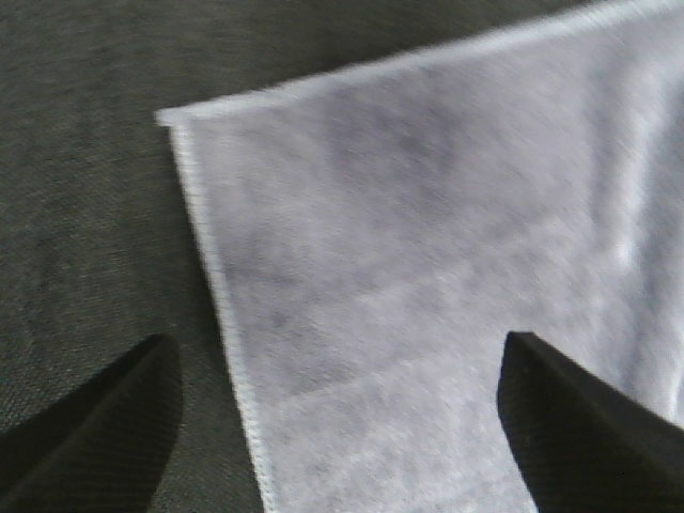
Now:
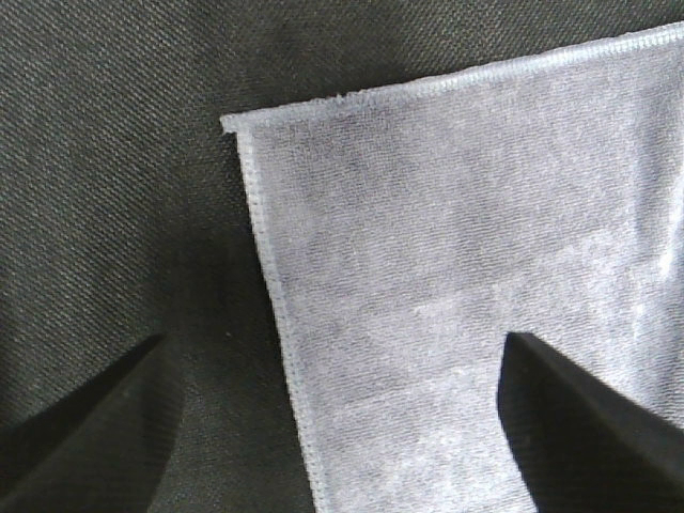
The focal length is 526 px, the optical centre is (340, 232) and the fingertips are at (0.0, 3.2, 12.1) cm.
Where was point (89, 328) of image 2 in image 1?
[38, 317]
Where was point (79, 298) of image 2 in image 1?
[28, 288]
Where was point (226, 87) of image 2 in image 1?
[162, 82]
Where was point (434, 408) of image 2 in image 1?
[383, 402]
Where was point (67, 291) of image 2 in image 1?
[18, 280]
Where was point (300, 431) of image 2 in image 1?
[245, 422]
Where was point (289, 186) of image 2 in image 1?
[228, 178]
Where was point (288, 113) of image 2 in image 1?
[225, 106]
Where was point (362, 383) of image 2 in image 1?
[309, 375]
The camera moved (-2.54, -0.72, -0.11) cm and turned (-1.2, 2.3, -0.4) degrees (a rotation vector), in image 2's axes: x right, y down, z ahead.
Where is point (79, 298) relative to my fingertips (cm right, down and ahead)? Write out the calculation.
Same point in image 1: (28, 288)
Lens distortion: small
Without the rotation = (28, 288) rotated by (1.2, -2.3, 0.4) degrees = (-1, 276)
Parallax in x = -1 - 79 = -80 px
Pixels from centre = -1 - 340 = -341 px
Depth = (focal length · move right - pixels from centre · move ahead) / parallax = (526 · (-2.54) - (-341) · (-0.11)) / (-80) = (-1336.04 - 37.51) / (-80) = -1373.55 / (-80) = 17.2 cm
Right of the camera = (x - centre x) · depth / focal length = (79 - 340) · 17.2 / 526 = -8.5 cm
Down from the camera = (y - centre y) · depth / focal length = (298 - 232) · 17.2 / 526 = 2.2 cm
From the fingertips = (right, down, depth) - fingertips = (-8.5, 2.2, 17.2) - (0.0, 3.2, 12.1) = (-8.5, -1.0, 5.1) cm
If I closed now, would that point be between the fingertips? no
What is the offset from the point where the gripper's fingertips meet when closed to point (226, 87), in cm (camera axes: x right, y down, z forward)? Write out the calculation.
Same point in image 1: (162, 82)
Lens distortion: small
Without the rotation = (162, 82) rotated by (1.2, -2.3, 0.4) degrees = (138, 66)
Parallax in x = 138 - 226 = -88 px
Pixels from centre = 138 - 340 = -202 px
Depth = (focal length · move right - pixels from centre · move ahead) / parallax = (526 · (-2.54) - (-202) · (-0.11)) / (-88) = (-1336.04 - 22.22) / (-88) = -1358.26 / (-88) = 15.4 cm
Right of the camera = (x - centre x) · depth / focal length = (226 - 340) · 15.4 / 526 = -3.3 cm
Down from the camera = (y - centre y) · depth / focal length = (87 - 232) · 15.4 / 526 = -4.2 cm
From the fingertips = (right, down, depth) - fingertips = (-3.3, -4.2, 15.4) - (0.0, 3.2, 12.1) = (-3.3, -7.4, 3.3) cm
If I closed now, would that point be between the fingertips? no
